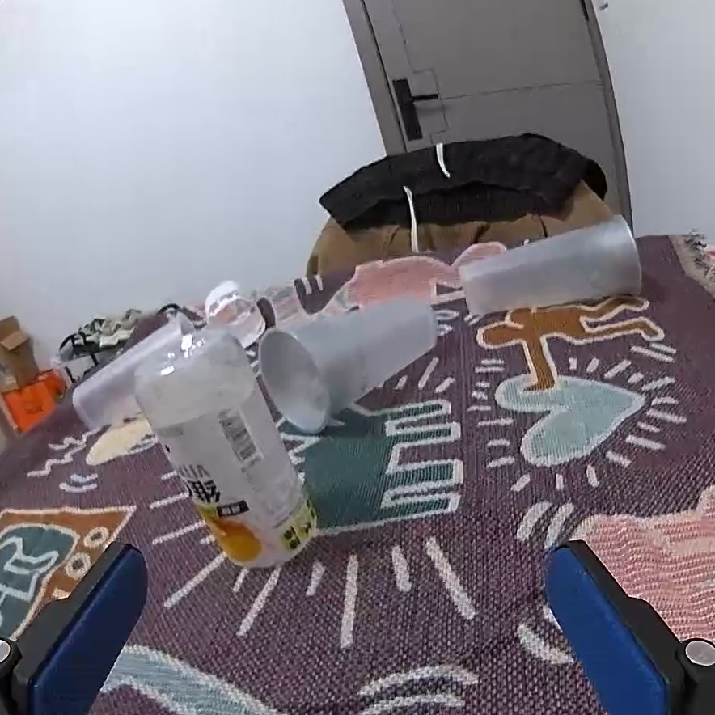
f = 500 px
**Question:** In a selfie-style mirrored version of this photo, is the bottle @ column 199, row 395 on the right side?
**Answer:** Yes

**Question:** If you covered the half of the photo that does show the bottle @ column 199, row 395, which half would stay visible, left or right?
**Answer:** Right

